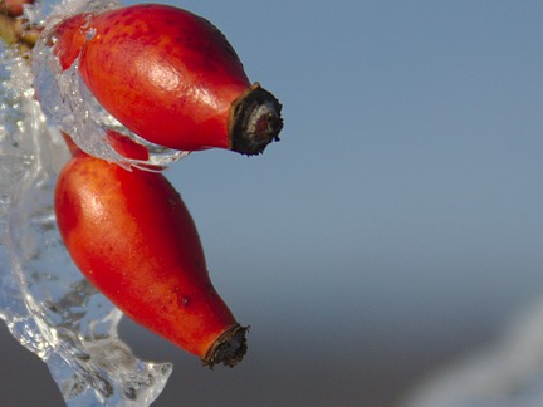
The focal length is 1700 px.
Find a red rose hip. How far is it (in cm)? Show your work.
Position in the image: (169, 78)
Opposite edges: (59, 23), (278, 132)
Apparent span = √((278 - 59)² + (132 - 23)²) = 245 px
Real span ≈ 2.0 cm
Distance = focal length · real span / apparent span = 1700 · 2.0 / 245 = 13.9 cm
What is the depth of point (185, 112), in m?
0.139
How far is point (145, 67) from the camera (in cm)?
13.8
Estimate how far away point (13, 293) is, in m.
0.156
